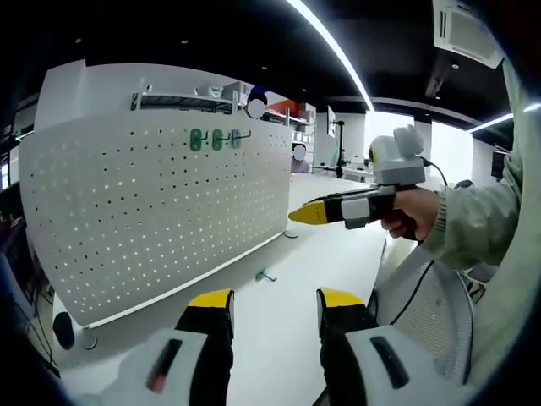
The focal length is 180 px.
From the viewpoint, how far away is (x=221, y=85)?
2.790 m

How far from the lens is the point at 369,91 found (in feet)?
11.995

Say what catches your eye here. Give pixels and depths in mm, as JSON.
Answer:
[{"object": "upright pegboard", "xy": [152, 220], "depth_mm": 269}, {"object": "white desk", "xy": [330, 254], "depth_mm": 520}]

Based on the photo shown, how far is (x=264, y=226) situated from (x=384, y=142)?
0.428m

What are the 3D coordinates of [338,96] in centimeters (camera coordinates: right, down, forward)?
(196.2, -330.3, 440.0)

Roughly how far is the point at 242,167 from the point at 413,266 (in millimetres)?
444

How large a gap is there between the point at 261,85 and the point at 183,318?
4.660 m

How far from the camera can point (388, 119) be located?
14.364 feet

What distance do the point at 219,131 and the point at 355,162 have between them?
4037 mm

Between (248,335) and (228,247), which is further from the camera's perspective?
(228,247)

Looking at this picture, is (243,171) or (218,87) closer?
(243,171)

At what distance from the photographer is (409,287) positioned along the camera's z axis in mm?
240

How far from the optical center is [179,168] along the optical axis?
293 millimetres

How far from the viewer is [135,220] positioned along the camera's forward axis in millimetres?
241

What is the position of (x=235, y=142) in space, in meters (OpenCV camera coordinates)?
(-0.086, -0.146, 0.383)

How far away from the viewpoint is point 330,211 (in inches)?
7.85

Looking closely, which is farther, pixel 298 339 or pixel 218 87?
pixel 218 87

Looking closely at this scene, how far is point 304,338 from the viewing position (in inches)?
9.76
